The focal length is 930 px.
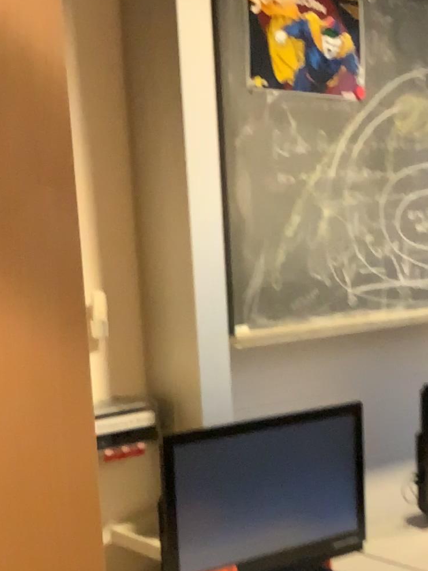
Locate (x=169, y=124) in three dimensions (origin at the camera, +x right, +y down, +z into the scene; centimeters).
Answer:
(-11, -40, 236)

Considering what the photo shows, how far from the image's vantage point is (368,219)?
2.72m

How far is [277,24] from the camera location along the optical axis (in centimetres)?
250

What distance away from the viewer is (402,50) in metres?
2.80

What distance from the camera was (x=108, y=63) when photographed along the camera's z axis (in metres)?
2.36

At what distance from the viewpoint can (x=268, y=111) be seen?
2489 mm

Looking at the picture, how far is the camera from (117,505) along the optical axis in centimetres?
251

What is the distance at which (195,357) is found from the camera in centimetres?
237

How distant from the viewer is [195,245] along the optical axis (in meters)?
2.34

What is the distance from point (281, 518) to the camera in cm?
221

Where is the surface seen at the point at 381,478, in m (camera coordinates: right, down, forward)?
(0.57, 0.66, 3.09)

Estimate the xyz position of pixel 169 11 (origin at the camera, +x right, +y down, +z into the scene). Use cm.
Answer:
(-11, -66, 234)

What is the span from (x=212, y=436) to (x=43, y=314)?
3.36 ft
